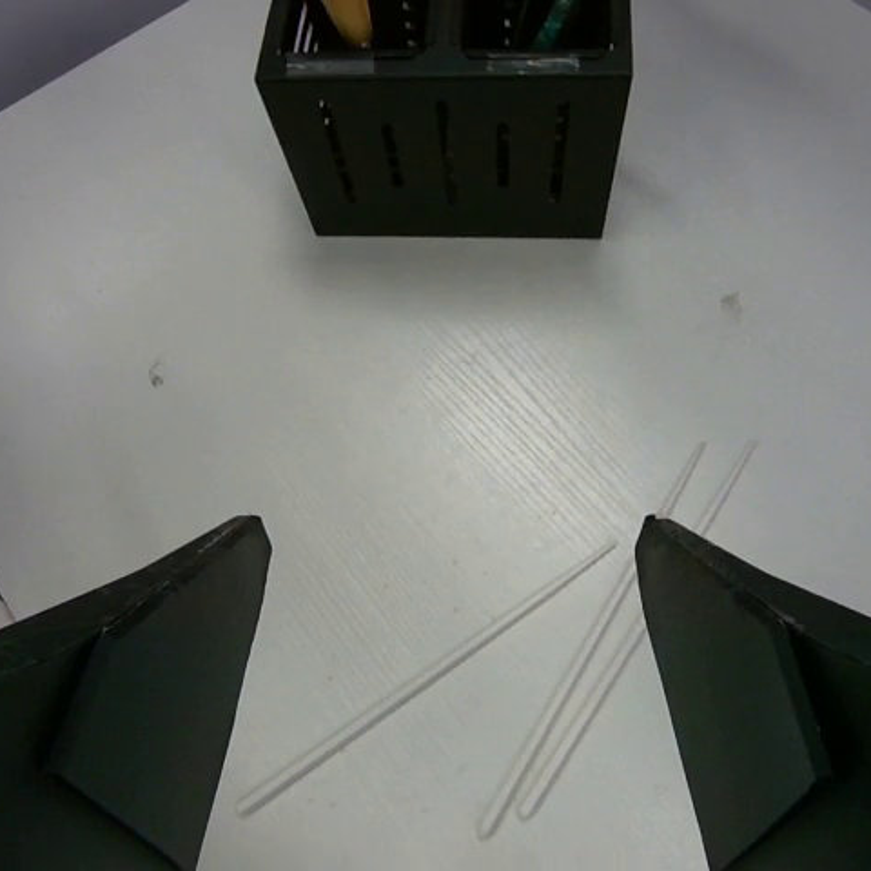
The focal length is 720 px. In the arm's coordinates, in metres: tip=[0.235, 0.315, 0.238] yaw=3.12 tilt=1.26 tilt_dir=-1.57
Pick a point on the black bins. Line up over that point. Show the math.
Black bins: pixel (445, 137)
Going straight down, the gripper lands at: (482, 655)
Error right in the image ~ -0.014 m
Error up in the image ~ 0.259 m
Image right, in the arm's axes = (cos(yaw), sin(yaw)) = (cos(3.12), sin(3.12)) = (-1.000, 0.022)
Image up, in the arm's axes = (-sin(yaw), cos(yaw)) = (-0.022, -1.000)
Move = error right * image right + error up * image up = -0.014 * (-1.000, 0.022) + 0.259 * (-0.022, -1.000) = (0.008, -0.259) m
Target = tip + move = (0.235, 0.315) + (0.008, -0.259) = (0.243, 0.056) m
Distance to move = sqrt(0.008**2 + (-0.259)**2) = 0.259 m
Lined up already (within 0.02 m)? 0.259 >= 0.02, so no
